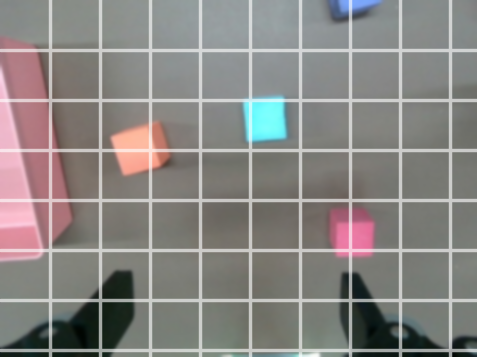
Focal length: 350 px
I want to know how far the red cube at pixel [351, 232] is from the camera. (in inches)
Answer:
about 21.6 in
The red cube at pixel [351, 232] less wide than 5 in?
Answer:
yes
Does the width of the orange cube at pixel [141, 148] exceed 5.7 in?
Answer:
no
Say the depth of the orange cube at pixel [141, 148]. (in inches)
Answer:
about 20.4 in
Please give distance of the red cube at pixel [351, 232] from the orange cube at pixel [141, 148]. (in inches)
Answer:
about 13.6 in
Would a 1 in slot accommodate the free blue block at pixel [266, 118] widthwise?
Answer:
no
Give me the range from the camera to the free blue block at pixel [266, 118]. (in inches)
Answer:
about 20.1 in
